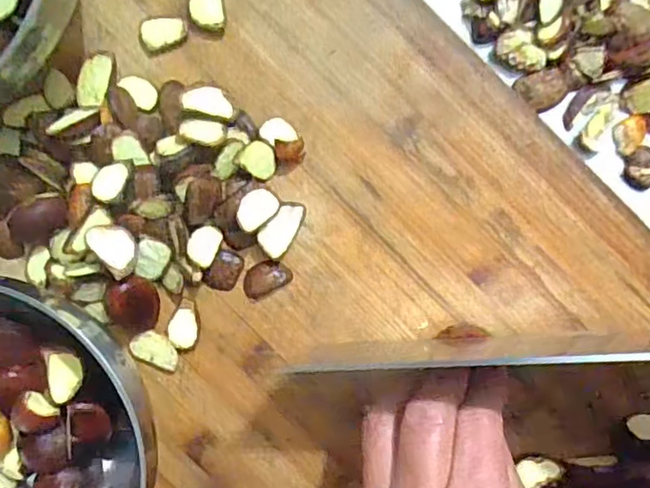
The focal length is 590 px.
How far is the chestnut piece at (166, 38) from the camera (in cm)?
28.2
